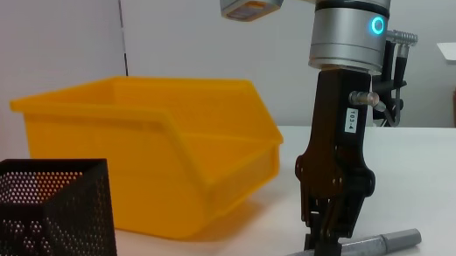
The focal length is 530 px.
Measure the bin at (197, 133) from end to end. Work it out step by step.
Real span ≈ 23.2 cm
Endpoints: (31, 154), (277, 162)
Span in pixels = √((277 - 31)² + (162 - 154)²) = 246 px
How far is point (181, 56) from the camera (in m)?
0.867
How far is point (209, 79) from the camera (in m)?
0.562
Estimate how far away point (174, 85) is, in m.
0.578
